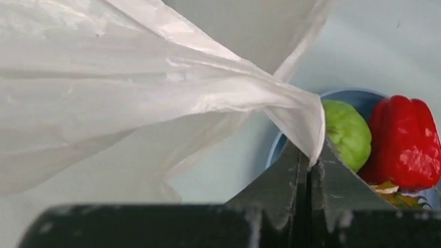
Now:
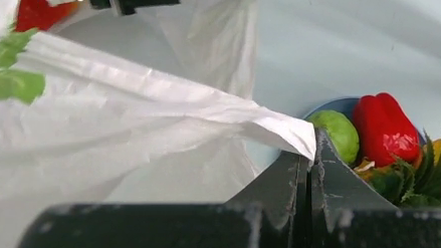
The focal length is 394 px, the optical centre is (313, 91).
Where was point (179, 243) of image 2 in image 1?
on the gripper
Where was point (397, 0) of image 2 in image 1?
out of view
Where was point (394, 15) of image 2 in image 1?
out of view
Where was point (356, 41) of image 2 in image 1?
[357, 10]
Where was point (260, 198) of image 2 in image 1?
on the gripper
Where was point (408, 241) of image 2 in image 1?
on the gripper
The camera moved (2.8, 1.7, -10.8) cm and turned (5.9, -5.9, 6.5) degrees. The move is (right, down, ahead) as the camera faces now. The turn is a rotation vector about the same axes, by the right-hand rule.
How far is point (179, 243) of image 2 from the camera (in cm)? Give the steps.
Match in image 1: it moves with the camera, so can't triangulate
Depth ≈ 3.3 cm
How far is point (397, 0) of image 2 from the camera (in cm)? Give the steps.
Match in image 1: out of view, so can't triangulate
Depth ≈ 61.5 cm
